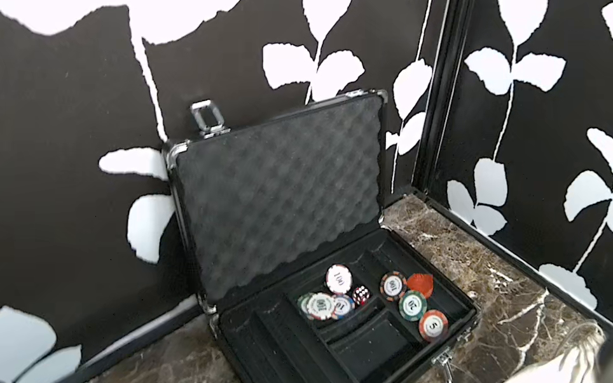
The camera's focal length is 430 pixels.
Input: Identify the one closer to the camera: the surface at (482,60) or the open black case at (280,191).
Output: open black case at (280,191)
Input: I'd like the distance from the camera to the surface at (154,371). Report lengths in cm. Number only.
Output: 54.6
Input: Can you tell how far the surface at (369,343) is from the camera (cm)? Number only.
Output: 55.4
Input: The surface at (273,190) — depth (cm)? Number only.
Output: 55.7
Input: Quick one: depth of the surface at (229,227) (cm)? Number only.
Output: 54.1
